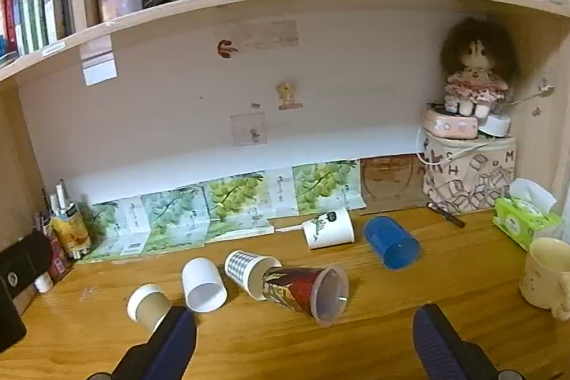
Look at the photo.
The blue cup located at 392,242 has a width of 6.3cm.
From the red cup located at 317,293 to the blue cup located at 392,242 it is 18.1cm.
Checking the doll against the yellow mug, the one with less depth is the yellow mug.
